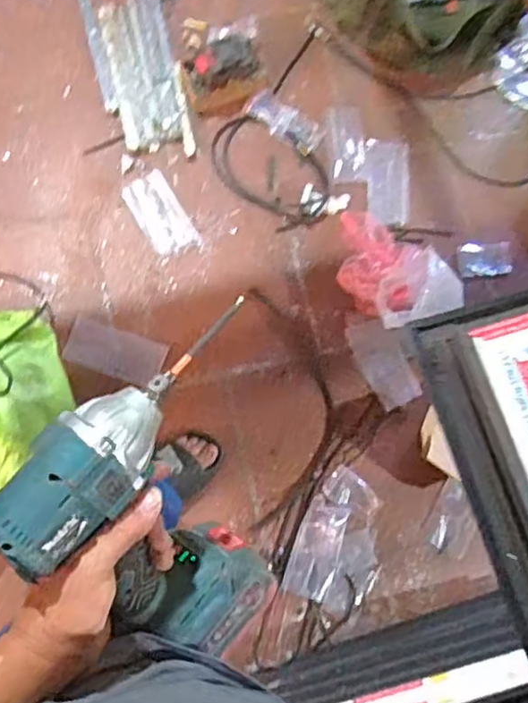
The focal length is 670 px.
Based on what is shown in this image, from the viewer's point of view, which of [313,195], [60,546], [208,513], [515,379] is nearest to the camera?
[60,546]

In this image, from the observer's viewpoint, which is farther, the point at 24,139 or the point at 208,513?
the point at 24,139

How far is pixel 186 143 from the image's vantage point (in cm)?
142.5

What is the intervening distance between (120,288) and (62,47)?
582 millimetres

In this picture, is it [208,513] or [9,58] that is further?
[9,58]

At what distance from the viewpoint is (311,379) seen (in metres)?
1.345

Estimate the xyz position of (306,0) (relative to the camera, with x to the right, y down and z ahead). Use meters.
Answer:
(0.100, -0.833, 1.594)

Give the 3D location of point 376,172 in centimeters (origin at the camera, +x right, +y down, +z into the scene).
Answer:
(24.1, -38.6, 144.6)

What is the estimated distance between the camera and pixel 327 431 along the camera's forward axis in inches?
51.76

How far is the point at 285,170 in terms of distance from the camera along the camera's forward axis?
143.6 cm

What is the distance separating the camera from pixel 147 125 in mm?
1425

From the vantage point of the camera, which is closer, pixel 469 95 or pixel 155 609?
pixel 155 609

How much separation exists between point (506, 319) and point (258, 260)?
93.8 cm

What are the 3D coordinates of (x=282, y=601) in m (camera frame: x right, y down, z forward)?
(0.034, 0.467, 1.240)

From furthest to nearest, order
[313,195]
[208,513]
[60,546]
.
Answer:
[313,195]
[208,513]
[60,546]

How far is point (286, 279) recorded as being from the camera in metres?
1.378

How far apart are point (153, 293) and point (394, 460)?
58.5 centimetres

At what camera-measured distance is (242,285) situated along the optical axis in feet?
4.502

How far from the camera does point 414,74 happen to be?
4.908ft

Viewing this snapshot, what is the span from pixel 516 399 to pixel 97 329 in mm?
999

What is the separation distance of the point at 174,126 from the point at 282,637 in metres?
1.057

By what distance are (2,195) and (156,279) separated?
37.9cm

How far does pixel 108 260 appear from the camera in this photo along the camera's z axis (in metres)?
1.356
